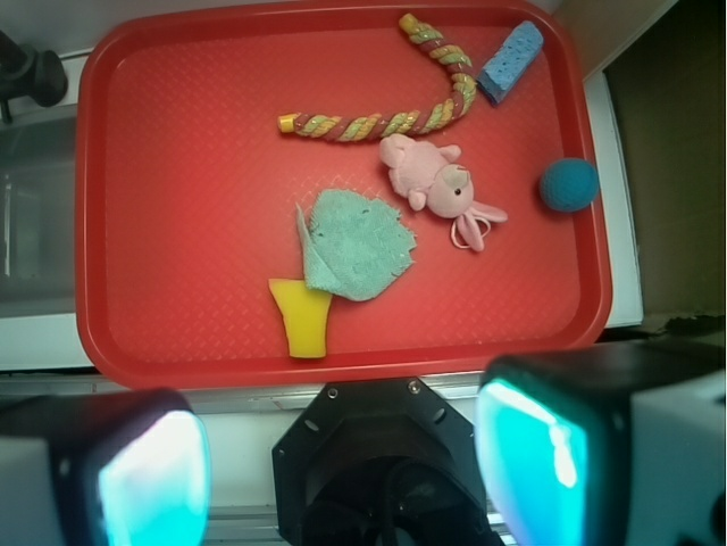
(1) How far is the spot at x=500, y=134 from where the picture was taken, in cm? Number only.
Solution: 29.7
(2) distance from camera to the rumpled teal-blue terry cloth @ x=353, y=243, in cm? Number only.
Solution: 27.4
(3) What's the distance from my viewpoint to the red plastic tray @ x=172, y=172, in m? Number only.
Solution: 0.289
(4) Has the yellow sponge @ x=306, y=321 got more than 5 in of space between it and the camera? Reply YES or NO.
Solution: YES.
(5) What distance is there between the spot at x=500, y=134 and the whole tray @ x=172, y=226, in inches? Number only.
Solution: 10.6
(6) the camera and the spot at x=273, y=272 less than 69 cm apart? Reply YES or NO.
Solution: YES.
